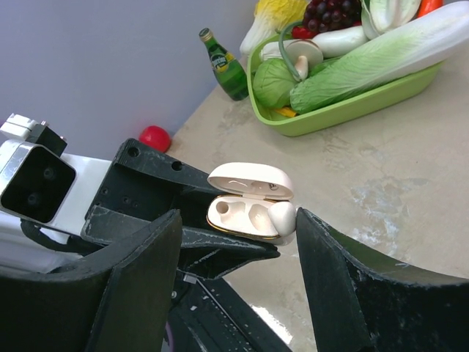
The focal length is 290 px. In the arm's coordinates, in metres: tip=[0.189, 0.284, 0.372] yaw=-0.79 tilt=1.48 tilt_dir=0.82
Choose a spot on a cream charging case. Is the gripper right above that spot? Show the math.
Cream charging case: at (256, 186)
Going straight down, the gripper lands at: (251, 227)
Gap right in the picture ≈ 0.006 m
Gap up in the picture ≈ 0.022 m
Picture right, in the arm's axes = (cos(yaw), sin(yaw)) = (cos(-0.79), sin(-0.79)) = (0.704, -0.710)
Picture up, in the arm's axes = (-sin(yaw), cos(yaw)) = (0.710, 0.704)
Move = gap right × picture right + gap up × picture up = 0.006 × (0.704, -0.710) + 0.022 × (0.710, 0.704) = (0.020, 0.011) m
New position = tip + move = (0.189, 0.284) + (0.020, 0.011) = (0.209, 0.295) m
Length of the move = √(0.020² + 0.011²) = 0.023 m
Lined up (within 0.02 m)? 0.023 ≥ 0.02, so no
